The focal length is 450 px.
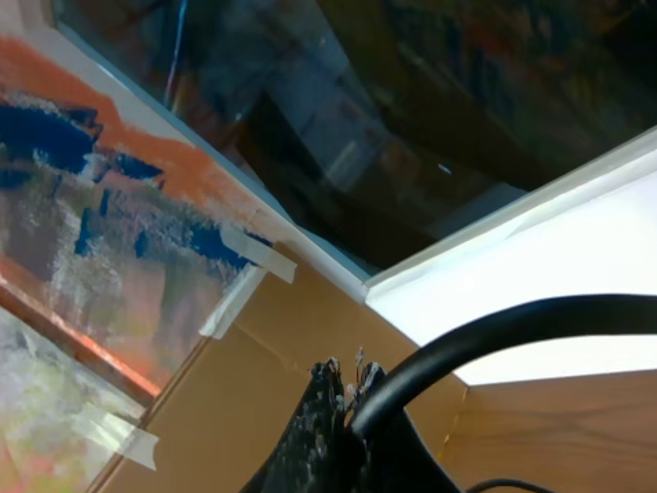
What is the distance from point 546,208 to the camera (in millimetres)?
625

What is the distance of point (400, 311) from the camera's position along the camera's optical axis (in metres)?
1.038

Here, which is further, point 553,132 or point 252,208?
point 252,208

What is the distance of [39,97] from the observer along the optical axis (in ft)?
3.042

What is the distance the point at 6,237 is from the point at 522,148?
91.0 centimetres

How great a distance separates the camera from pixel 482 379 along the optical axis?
1.064 metres

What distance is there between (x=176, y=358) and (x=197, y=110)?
1.825ft

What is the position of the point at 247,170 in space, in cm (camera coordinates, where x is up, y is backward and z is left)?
(18.3, -107.4, 19.3)

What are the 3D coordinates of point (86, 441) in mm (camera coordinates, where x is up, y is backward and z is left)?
(-338, -781, 419)

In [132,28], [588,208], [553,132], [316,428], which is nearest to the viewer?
[316,428]

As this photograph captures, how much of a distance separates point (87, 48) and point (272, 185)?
0.517 metres

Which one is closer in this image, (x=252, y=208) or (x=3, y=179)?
(x=3, y=179)

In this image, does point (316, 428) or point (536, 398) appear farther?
point (536, 398)

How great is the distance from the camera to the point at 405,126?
2.572 feet

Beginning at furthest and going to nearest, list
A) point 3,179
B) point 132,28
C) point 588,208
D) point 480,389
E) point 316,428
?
point 480,389 → point 132,28 → point 3,179 → point 588,208 → point 316,428

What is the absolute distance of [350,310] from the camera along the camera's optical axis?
1.066 metres

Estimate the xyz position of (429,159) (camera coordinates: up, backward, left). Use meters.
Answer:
(0.157, -0.795, -0.181)

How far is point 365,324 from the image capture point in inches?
42.13

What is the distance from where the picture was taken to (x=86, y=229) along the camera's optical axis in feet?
2.906

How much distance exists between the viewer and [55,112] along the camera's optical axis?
931 mm

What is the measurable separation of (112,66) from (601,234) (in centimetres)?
105.9

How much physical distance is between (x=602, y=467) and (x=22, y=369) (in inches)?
38.42

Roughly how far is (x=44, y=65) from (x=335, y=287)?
79.2 cm
